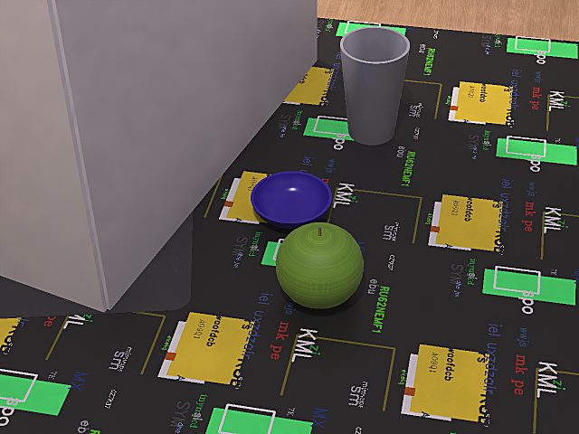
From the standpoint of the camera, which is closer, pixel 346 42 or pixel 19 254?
pixel 19 254

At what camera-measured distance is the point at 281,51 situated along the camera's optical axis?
4.001ft

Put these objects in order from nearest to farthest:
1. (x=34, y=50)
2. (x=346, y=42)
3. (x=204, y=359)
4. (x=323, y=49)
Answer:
(x=34, y=50) < (x=204, y=359) < (x=346, y=42) < (x=323, y=49)

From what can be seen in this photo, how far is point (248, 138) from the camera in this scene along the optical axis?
120.1 cm

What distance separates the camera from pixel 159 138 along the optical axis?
100.8 centimetres

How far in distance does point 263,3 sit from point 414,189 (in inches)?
9.98

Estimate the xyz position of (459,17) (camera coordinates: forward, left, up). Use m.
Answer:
(2.822, -0.444, 0.522)

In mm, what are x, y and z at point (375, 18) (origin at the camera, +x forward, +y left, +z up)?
(2825, -226, 520)

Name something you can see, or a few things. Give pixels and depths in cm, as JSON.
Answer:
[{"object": "cup", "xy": [373, 81], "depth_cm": 113.4}]

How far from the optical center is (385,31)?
3.834 feet

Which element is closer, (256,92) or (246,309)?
(246,309)

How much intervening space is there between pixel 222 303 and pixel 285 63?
346 millimetres

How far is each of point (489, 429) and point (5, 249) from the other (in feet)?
1.55

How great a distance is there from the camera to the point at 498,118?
1233mm

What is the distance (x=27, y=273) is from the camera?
1.03 metres

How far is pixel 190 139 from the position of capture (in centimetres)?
106.8

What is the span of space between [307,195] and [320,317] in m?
0.17

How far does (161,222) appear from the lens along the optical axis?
106.0cm
